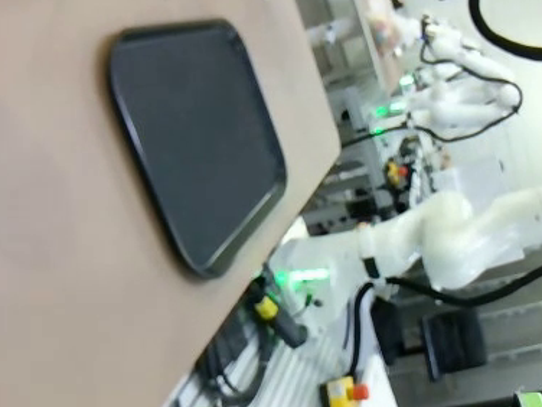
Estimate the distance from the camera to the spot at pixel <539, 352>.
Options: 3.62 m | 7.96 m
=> 3.62 m
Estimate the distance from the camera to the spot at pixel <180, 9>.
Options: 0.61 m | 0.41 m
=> 0.61 m
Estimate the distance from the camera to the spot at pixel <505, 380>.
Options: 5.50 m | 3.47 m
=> 3.47 m
